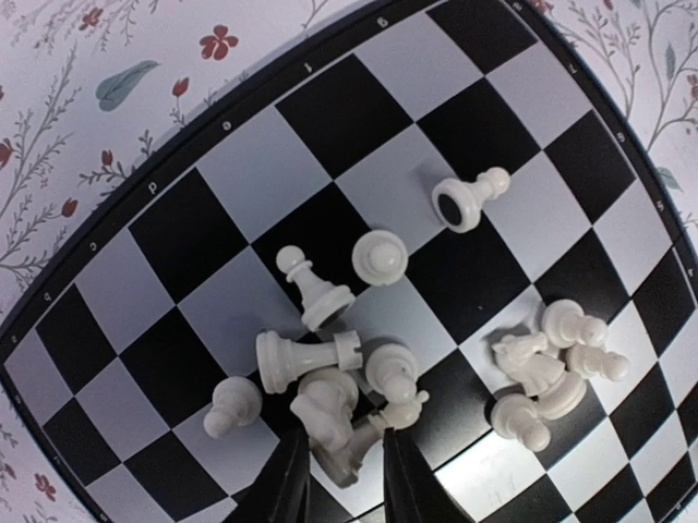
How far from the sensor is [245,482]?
0.357 feet

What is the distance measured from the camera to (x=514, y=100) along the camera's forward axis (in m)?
0.109

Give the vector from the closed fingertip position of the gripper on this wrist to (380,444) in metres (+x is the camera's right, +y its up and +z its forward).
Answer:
(0.011, -0.008, 0.015)

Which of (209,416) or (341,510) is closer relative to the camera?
(209,416)

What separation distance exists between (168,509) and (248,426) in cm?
5.6

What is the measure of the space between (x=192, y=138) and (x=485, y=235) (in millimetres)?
98

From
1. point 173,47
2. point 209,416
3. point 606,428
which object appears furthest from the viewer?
point 173,47

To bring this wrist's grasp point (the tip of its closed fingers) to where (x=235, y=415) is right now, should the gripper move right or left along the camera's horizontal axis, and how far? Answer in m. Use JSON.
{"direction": "left", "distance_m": 0.031}

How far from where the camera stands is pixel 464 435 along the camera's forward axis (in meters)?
0.108

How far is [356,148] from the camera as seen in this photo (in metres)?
0.109

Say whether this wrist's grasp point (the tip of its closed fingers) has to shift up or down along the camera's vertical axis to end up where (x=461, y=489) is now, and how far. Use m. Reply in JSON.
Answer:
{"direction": "down", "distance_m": 0.029}

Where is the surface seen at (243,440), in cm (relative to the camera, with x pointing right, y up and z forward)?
(-3.4, -6.1, 10.9)

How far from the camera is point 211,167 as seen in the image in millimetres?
110

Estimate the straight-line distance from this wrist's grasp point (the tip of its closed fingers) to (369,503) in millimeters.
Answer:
37

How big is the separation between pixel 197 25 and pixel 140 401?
5.87 inches

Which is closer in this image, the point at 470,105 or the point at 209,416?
the point at 209,416

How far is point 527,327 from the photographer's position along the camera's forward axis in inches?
4.26

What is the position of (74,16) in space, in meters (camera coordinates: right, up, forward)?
(-0.140, 0.123, 0.129)

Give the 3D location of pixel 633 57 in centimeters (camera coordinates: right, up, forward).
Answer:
(14.0, 9.7, 12.6)

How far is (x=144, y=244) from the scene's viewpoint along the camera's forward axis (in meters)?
0.110

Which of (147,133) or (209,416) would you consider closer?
(209,416)

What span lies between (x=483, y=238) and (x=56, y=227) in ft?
0.554

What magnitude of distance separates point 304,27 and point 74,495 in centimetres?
22.3

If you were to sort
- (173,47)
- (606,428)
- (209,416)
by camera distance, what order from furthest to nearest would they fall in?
(173,47) > (606,428) > (209,416)

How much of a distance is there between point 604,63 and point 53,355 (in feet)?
0.867

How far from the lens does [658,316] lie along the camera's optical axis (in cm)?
10.8

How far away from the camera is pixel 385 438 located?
8.6cm
